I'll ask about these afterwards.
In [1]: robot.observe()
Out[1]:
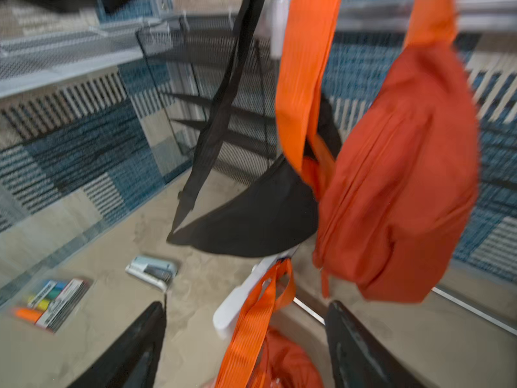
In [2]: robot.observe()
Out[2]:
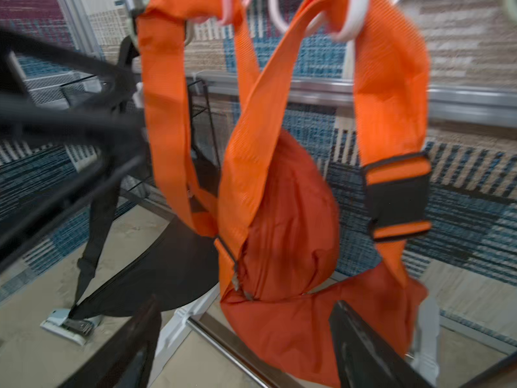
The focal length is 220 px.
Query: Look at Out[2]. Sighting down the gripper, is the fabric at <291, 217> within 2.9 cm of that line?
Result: no
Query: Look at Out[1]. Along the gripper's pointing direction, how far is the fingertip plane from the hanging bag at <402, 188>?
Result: 9.2 cm more.
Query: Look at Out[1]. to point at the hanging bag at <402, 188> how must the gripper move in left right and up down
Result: Just 12.2 cm to the right and 1.4 cm up.
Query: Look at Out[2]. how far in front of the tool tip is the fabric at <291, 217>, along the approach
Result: 13.1 cm in the pointing direction.
